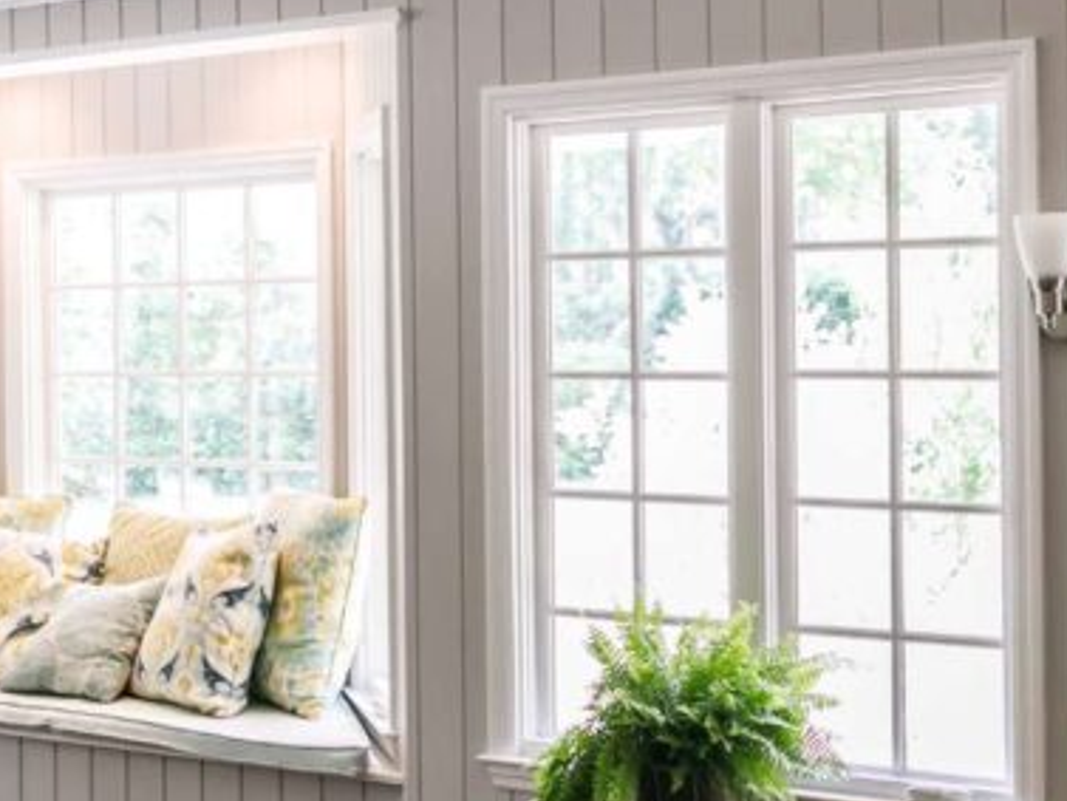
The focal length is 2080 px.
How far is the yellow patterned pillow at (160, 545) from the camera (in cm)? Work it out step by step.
Edges: (107, 528), (208, 528)
Actual span ≈ 28.9 cm
Span in the image = 208 − 107 = 101 px
Depth = focal length × actual span ÷ span in the image = 2080 × 28.9 ÷ 101 = 595.2 cm
